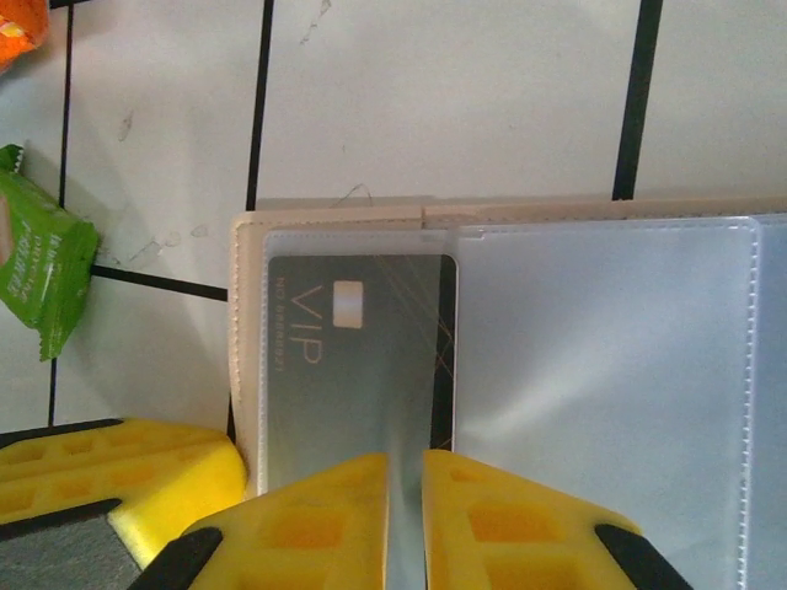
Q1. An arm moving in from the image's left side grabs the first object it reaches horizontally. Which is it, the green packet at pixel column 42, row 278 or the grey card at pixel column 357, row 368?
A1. The green packet.

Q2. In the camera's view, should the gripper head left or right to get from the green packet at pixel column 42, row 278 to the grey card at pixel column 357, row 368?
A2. Right.

